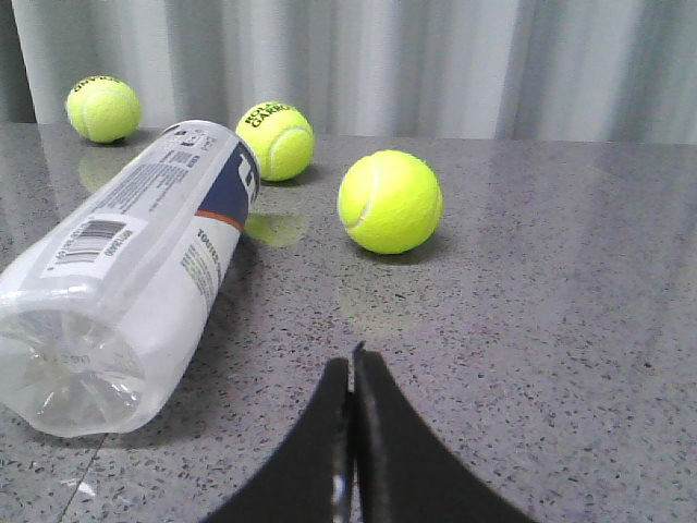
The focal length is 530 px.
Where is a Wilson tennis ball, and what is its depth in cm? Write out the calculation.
Position in the image: (277, 131)
Edges: (260, 105), (298, 174)
Apparent span = √((298 − 260)² + (174 − 105)²) = 79 px
Actual span ≈ 6.4 cm
Depth = focal length × actual span / apparent span = 530 × 6.4 / 79 = 42.9 cm
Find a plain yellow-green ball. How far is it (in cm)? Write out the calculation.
Position in the image: (390, 196)
Edges: (338, 202), (441, 202)
Apparent span = 441 − 338 = 103 px
Actual span ≈ 6.5 cm
Depth = focal length × actual span / apparent span = 530 × 6.5 / 103 = 33.4 cm
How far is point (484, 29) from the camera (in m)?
0.588
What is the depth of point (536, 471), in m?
0.199
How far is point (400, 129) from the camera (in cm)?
64.4
